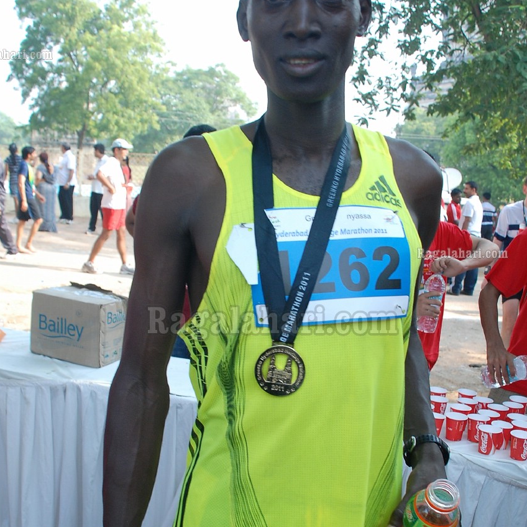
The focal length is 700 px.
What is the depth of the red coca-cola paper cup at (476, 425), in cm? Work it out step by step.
Edges: (476, 412), (476, 443)
Real size ≈ 14.4 cm
Apparent size = 443 - 412 = 31 px
Depth = focal length × real size / apparent size = 700 × 14.4 / 31 = 325.2 cm
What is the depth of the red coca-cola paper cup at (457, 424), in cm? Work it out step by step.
Edges: (456, 411), (456, 441)
Real size ≈ 14.4 cm
Apparent size = 441 - 411 = 30 px
Depth = focal length × real size / apparent size = 700 × 14.4 / 30 = 336.0 cm
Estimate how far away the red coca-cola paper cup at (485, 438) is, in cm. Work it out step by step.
Edges: (483, 424), (486, 455)
Real size ≈ 14.2 cm
Apparent size = √((486 - 483)² + (455 - 424)²) = 31 px
Depth = focal length × real size / apparent size = 700 × 14.2 / 31 = 320.6 cm
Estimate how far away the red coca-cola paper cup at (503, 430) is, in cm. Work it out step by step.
Edges: (499, 418), (504, 450)
Real size ≈ 14.6 cm
Apparent size = √((504 - 499)² + (450 - 418)²) = 32 px
Depth = focal length × real size / apparent size = 700 × 14.6 / 32 = 319.4 cm
